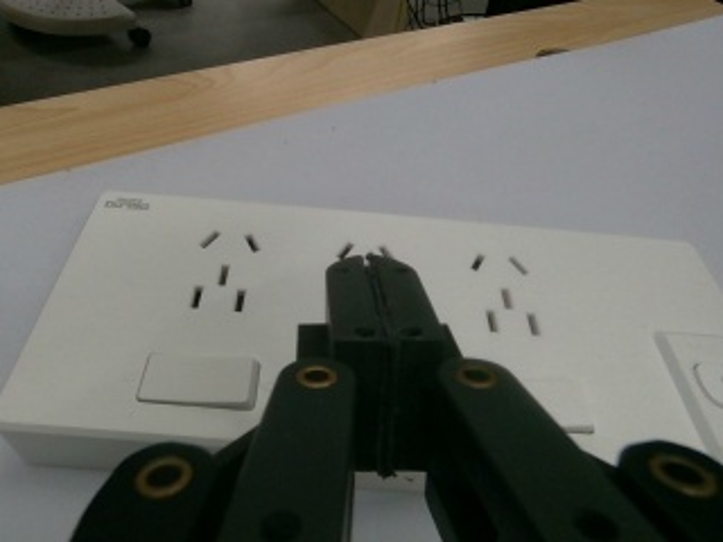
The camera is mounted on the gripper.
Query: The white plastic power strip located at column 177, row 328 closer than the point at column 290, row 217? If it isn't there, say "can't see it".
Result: yes
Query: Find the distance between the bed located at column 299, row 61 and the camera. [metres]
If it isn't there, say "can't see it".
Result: can't see it
